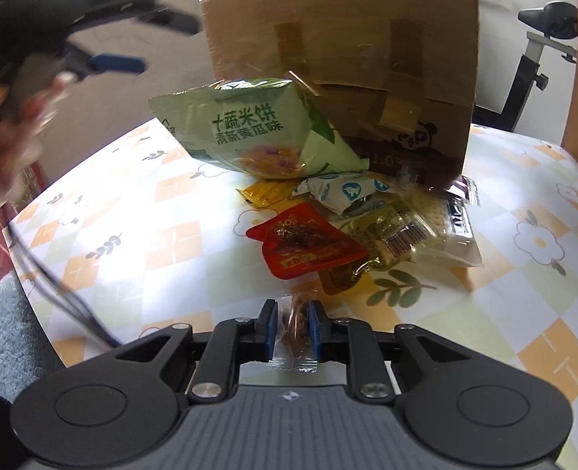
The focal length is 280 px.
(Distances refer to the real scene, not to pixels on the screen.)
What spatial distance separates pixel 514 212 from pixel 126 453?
1.017 ft

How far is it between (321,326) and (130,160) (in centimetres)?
46.3

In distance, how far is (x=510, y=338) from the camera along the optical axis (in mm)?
129

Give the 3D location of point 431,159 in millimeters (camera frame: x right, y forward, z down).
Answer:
(133, 241, -71)

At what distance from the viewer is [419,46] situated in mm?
178

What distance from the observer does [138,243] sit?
24.9cm

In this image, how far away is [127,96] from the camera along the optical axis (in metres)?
0.983

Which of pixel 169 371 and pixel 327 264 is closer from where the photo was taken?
pixel 169 371

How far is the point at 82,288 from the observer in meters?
0.211

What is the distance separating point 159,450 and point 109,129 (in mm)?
1349

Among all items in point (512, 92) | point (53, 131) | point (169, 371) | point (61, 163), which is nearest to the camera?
point (169, 371)

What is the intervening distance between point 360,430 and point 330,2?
0.894 ft

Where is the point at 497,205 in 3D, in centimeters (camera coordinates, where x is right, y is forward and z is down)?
(20.1, 22.5, -2.9)

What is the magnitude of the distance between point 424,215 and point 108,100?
1.279m

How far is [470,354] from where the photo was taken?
63mm

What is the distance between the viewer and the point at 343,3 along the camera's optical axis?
17.9 centimetres

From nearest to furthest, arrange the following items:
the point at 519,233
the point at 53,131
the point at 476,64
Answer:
the point at 476,64 → the point at 519,233 → the point at 53,131

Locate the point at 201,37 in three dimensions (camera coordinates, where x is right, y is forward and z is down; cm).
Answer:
(-36.7, 95.8, -82.0)

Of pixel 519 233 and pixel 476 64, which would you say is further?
pixel 519 233

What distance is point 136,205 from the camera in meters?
0.307

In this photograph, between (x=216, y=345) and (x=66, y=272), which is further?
(x=66, y=272)

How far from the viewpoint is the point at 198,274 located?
0.688ft
